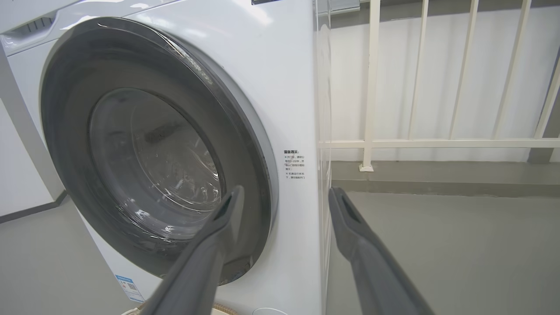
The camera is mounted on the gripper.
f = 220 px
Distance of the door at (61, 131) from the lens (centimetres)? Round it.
38 cm from the camera.
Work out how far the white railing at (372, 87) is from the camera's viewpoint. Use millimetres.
954 mm, roughly.
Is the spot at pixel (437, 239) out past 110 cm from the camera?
No
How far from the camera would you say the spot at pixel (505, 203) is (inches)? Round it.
Roughly 35 in from the viewpoint.
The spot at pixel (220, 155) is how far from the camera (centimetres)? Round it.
Depth: 29 cm.
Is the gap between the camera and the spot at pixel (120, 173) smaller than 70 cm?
Yes
